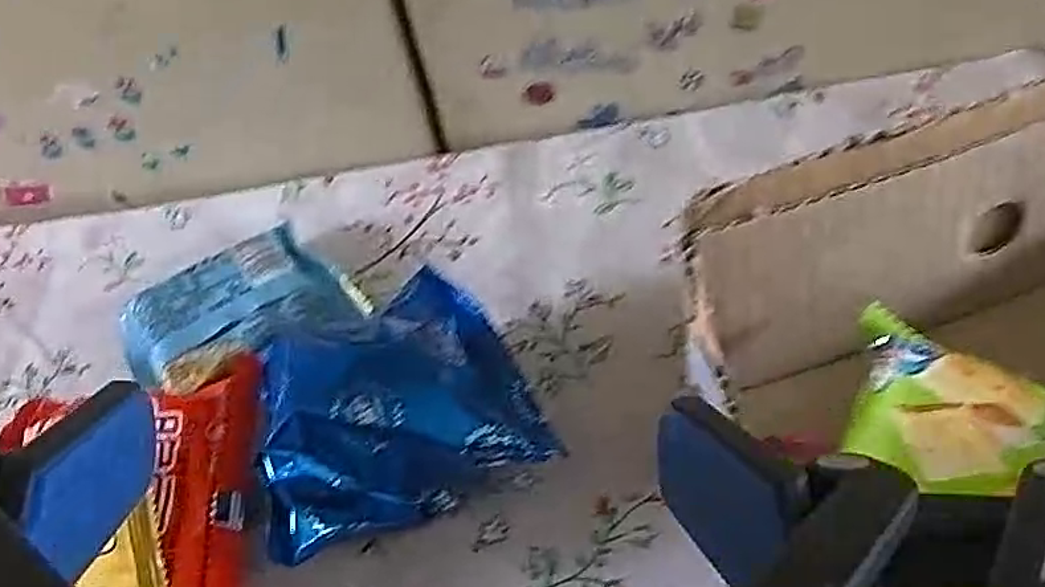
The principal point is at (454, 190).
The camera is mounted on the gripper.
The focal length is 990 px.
Could you estimate the x, y, z coordinates of the blue foil pack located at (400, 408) relative to the camera? I'd like them in cm, and the axes are x right, y down, z forward.
(-0.1, 6.1, 25.6)
